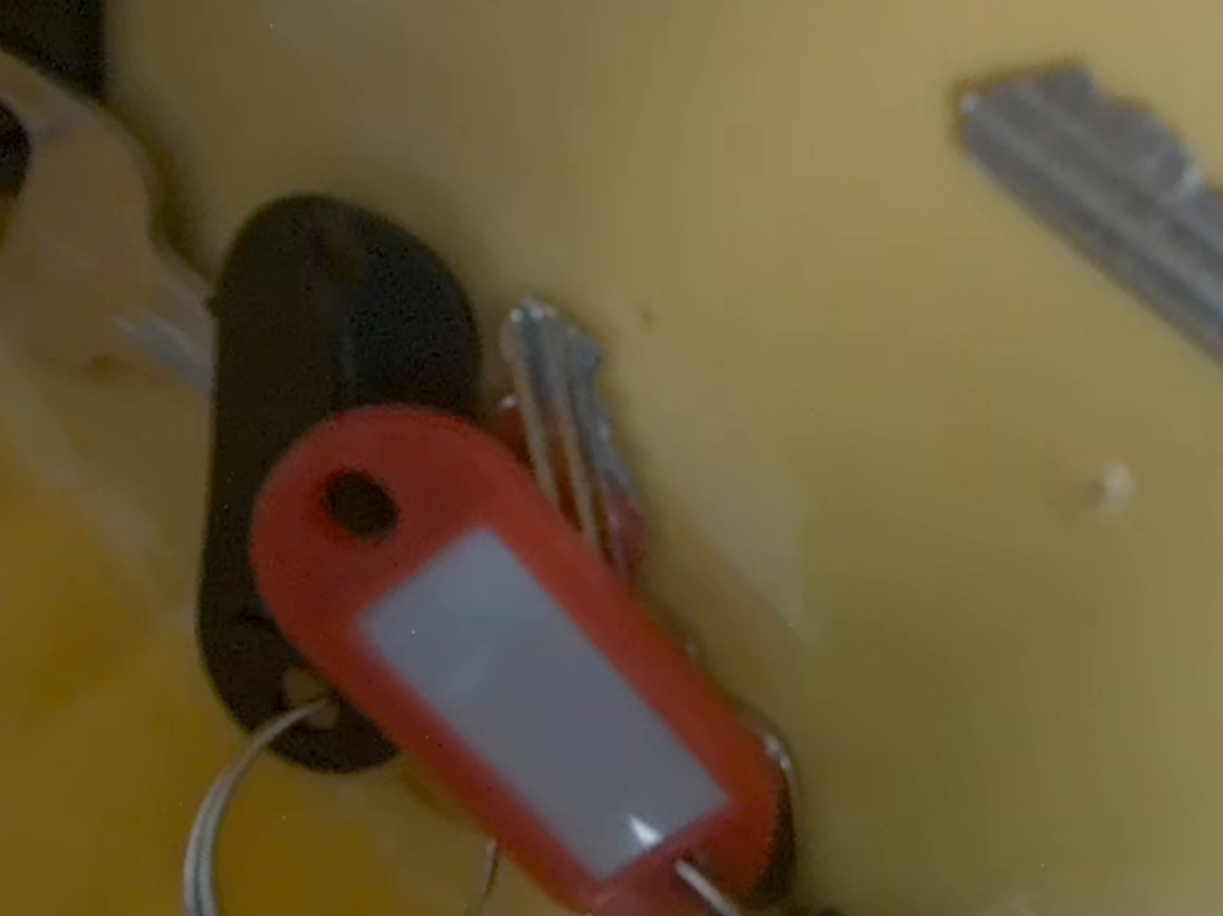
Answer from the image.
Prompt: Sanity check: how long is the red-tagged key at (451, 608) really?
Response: About 4.3 centimeters

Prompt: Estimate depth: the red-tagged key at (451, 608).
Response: About 8.4 centimeters

